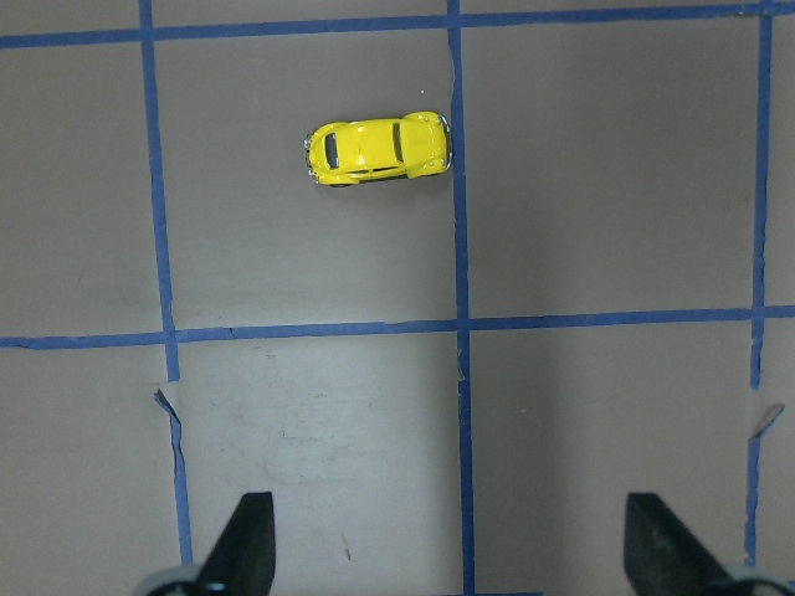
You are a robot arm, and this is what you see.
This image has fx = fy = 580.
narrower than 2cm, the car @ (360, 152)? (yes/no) no
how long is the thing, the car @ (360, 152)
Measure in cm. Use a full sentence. The longest side of the car @ (360, 152) is approximately 11.1cm.
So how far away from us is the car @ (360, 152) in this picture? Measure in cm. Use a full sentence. The distance from the camera to the car @ (360, 152) is 42.3cm.
